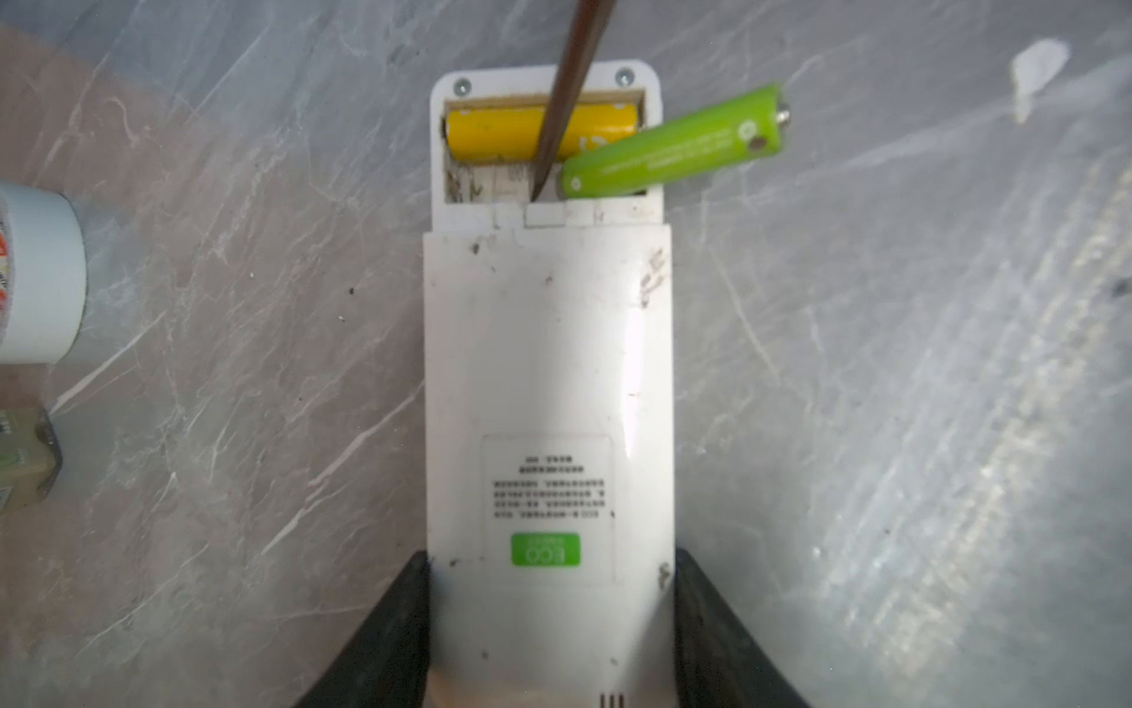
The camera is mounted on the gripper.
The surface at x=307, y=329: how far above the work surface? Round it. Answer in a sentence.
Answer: It's 0 cm up.
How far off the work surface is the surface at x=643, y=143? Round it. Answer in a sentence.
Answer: Its height is 2 cm.
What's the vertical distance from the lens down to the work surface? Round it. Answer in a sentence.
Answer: The camera is at 10 cm.
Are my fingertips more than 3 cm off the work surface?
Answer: no
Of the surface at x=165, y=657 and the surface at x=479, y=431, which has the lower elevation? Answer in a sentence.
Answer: It's the surface at x=165, y=657.
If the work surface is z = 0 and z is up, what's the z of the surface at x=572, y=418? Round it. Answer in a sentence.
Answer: Its height is 2 cm.
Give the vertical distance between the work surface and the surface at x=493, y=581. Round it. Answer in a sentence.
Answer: Its height is 3 cm.
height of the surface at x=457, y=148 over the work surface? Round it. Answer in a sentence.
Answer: It's 3 cm up.
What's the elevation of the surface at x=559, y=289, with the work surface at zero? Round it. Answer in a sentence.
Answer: Its height is 2 cm.
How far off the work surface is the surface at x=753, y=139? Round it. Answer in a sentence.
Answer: Its height is 2 cm.
